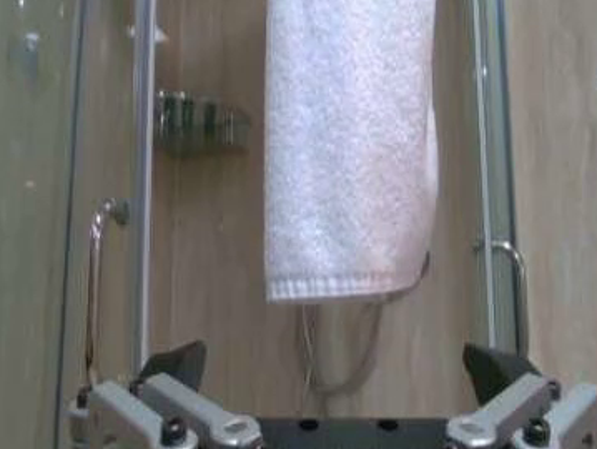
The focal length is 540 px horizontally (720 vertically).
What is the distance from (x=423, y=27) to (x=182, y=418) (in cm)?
44.8

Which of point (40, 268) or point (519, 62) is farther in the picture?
point (519, 62)

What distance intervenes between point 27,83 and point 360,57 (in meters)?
0.34

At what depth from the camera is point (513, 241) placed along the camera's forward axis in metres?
0.79

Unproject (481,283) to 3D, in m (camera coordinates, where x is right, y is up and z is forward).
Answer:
(0.269, -0.064, 0.796)

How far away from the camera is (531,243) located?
1.14 metres

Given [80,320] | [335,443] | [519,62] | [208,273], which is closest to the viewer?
[335,443]

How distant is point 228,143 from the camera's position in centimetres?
140.6

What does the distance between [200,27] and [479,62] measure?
2.963 ft

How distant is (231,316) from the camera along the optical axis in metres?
1.37

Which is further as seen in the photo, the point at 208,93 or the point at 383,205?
the point at 208,93

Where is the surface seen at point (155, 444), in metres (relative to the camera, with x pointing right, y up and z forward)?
(-0.032, -0.036, 0.123)

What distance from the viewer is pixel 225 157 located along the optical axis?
1.42 m

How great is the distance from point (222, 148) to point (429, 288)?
59.8 cm

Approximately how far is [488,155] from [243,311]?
0.74 metres

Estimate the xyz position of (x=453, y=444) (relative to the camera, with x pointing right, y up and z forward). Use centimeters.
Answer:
(3.4, -3.6, 12.1)

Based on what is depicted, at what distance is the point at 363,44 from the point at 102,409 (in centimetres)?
39.0

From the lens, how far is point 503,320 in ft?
2.56

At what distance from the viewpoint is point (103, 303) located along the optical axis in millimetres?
539

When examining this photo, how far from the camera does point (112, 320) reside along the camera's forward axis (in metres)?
0.54

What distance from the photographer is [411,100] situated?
0.49m

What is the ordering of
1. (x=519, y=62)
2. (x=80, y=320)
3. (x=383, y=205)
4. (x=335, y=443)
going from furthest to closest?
(x=519, y=62) → (x=80, y=320) → (x=383, y=205) → (x=335, y=443)
